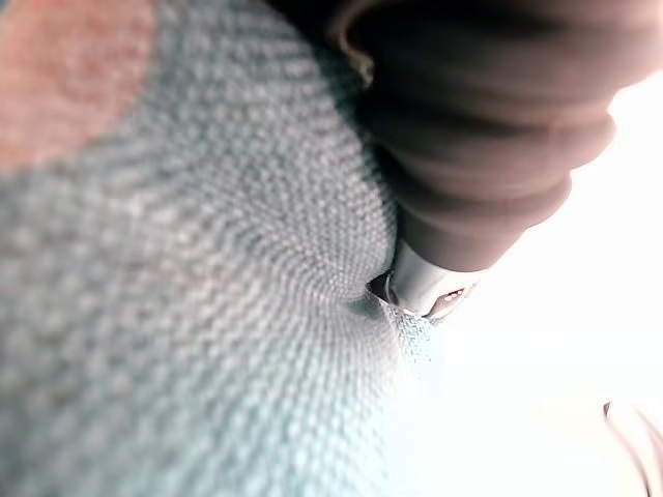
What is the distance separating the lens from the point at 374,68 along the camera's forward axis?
0.209ft

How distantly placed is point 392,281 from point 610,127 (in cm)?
5.4

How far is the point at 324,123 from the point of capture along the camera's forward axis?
0.063 metres

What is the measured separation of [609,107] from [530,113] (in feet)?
0.049

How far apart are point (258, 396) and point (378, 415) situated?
3.1 cm

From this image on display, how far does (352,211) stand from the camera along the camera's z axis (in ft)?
0.222

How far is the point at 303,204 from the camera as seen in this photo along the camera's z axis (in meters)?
0.062

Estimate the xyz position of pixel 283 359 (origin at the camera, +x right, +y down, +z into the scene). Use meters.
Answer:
(-0.012, 0.023, 0.069)

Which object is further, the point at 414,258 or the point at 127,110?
the point at 414,258

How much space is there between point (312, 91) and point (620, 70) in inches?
1.93

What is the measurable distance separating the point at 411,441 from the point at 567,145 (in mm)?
78

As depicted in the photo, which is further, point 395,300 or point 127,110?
point 395,300

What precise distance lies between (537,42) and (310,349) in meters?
0.072

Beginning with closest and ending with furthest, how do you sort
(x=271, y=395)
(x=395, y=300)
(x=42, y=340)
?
(x=42, y=340), (x=271, y=395), (x=395, y=300)

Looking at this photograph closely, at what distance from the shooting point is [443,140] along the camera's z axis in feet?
0.176

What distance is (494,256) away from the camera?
6.8 centimetres

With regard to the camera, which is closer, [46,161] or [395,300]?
[46,161]

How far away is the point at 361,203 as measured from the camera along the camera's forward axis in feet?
0.224

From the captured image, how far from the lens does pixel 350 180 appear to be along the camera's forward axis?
2.59 inches

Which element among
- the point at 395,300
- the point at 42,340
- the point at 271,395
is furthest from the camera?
the point at 395,300

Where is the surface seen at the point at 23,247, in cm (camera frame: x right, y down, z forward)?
(-4.2, -0.1, 4.1)

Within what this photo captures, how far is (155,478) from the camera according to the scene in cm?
4.4

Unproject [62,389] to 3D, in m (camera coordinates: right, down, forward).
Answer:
(-0.036, 0.017, 0.041)
